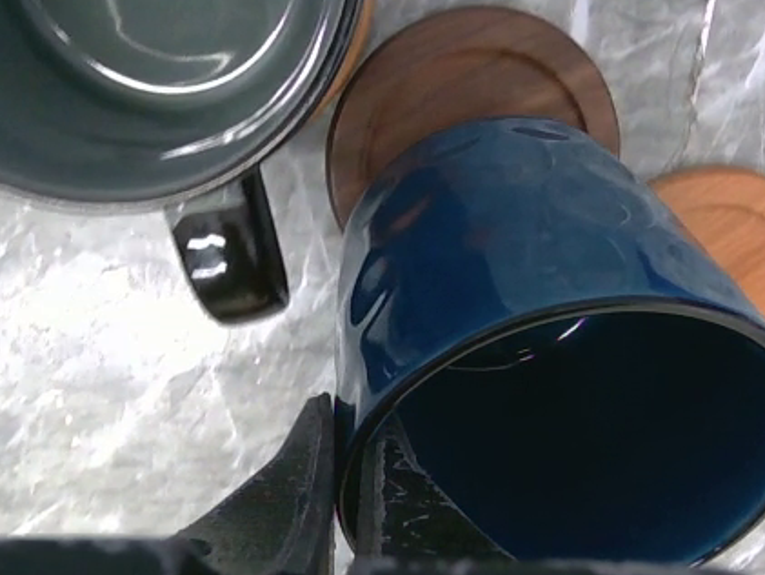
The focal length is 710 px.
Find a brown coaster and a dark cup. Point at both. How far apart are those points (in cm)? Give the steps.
Brown coaster: pixel (467, 64), depth ≈ 20.3 cm
Dark cup: pixel (571, 370), depth ≈ 20.4 cm
Gap in the image plane ≈ 9.2 cm
Depth gap = 20.4 − 20.3 = 0.1 cm
Distance = √(gap in the image plane² + depth gap²) = √(9.2² + 0.1²) = 9.2 cm
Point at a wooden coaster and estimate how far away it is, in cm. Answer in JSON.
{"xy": [745, 219], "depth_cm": 23.1}
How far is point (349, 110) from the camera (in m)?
0.204
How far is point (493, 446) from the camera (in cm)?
19.2
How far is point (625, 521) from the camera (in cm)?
16.2
